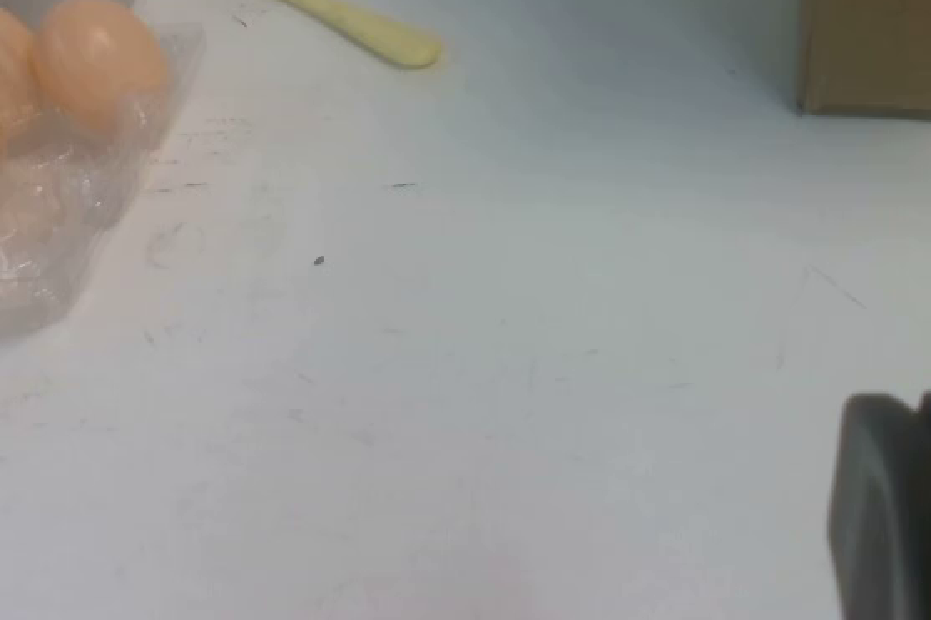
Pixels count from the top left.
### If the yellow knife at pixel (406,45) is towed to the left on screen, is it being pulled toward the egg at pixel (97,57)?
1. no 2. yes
2

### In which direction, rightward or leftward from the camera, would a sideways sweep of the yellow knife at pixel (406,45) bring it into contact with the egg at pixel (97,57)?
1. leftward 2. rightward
1

